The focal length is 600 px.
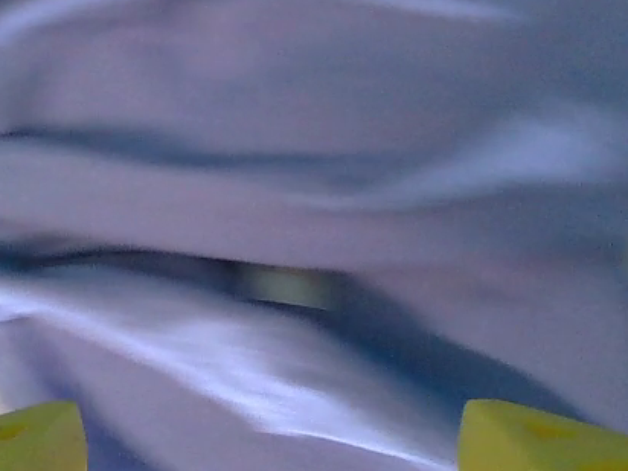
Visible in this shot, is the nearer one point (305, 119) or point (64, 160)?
point (305, 119)

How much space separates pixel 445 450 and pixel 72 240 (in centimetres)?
17.3

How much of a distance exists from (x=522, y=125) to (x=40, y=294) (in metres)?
0.200

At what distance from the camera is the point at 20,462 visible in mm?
71

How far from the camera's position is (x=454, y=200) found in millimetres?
225

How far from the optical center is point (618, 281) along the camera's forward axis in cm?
21.0

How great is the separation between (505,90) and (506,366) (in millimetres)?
100

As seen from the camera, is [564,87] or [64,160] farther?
[64,160]

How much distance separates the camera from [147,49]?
0.866 feet

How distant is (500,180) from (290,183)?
79 mm

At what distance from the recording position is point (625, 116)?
0.214m

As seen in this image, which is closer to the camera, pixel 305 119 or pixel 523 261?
pixel 523 261

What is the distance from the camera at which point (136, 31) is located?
10.49 inches

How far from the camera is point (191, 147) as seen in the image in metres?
0.254

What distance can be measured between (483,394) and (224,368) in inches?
3.61

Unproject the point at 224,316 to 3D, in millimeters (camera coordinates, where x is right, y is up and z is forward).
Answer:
(-34, -30, 224)

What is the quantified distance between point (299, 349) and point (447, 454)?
0.200 ft

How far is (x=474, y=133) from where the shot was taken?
8.90 inches

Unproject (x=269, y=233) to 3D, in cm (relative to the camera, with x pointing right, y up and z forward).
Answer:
(-1.8, 0.1, 24.1)

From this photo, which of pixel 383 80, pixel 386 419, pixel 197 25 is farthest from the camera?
pixel 197 25

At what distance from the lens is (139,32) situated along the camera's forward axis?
26.6 centimetres

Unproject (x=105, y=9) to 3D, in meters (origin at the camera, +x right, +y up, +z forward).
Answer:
(-0.099, 0.108, 0.272)

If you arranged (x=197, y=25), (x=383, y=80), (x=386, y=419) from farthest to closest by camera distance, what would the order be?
(x=197, y=25) > (x=383, y=80) > (x=386, y=419)
